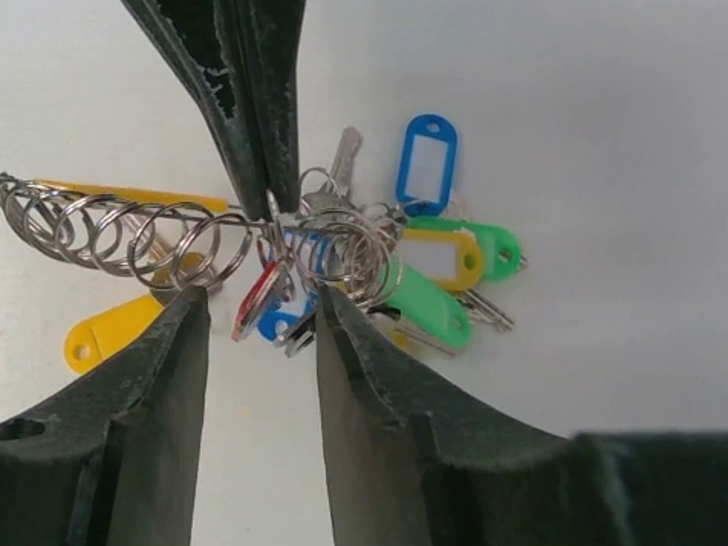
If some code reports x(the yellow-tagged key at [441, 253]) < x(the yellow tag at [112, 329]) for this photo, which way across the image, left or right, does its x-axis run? left
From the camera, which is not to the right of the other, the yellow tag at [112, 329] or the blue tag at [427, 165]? the yellow tag
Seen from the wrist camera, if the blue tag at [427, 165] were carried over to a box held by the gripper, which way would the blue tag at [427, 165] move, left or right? left
